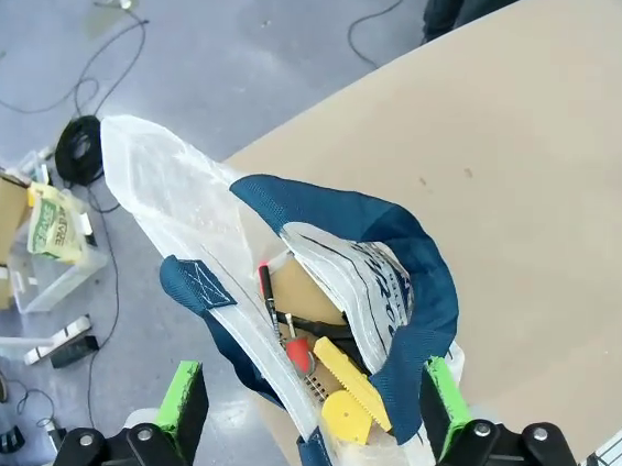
**Looking at this photo, what's the depth of point (x=514, y=98), in m?**
around 0.47 m

**Looking at this photo, what's the depth of the brown box located at (x=303, y=297), in m?**
around 0.47 m

**Looking at this photo, what's the depth of point (x=9, y=266), in m?**
around 1.47 m

**Looking at this photo, what's the depth of point (x=470, y=218), in m?**
around 0.46 m

**Looking at this photo, what's the depth of point (x=292, y=9), in m?**
around 1.57 m

**Looking at this photo, what's the depth of point (x=75, y=152), in m?**
around 1.65 m

**With point (x=422, y=9) as zero, what's the depth of point (x=123, y=50), in m?**
around 0.26 m

